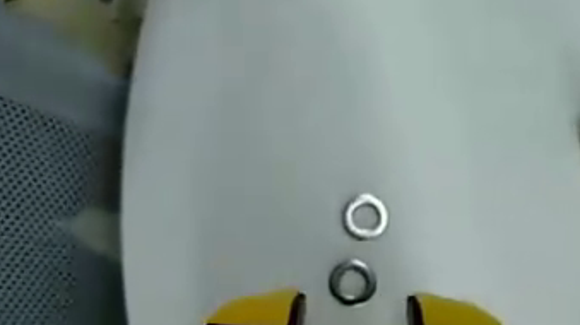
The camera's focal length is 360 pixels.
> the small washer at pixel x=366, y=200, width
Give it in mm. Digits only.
18
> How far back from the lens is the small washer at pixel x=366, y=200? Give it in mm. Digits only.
150
